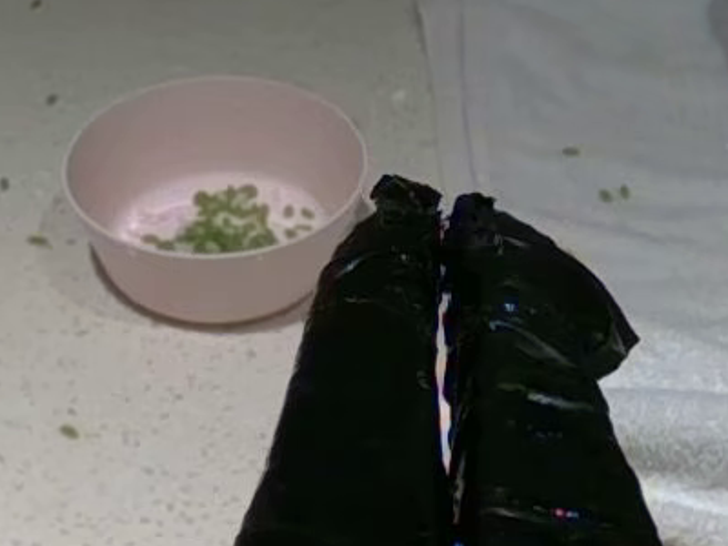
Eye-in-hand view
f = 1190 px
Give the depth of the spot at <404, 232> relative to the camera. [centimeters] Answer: Roughly 13.1 cm.
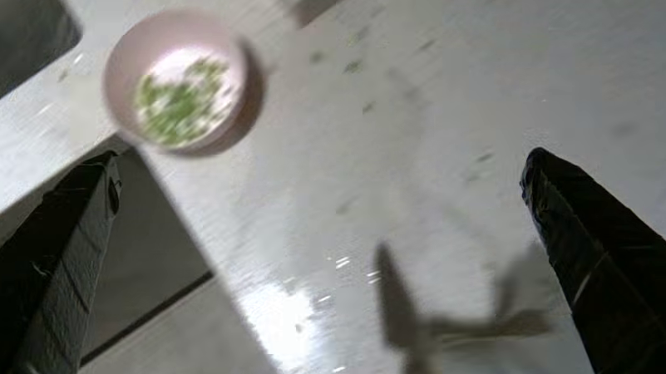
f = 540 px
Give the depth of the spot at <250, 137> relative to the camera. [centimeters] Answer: Roughly 44.7 cm.
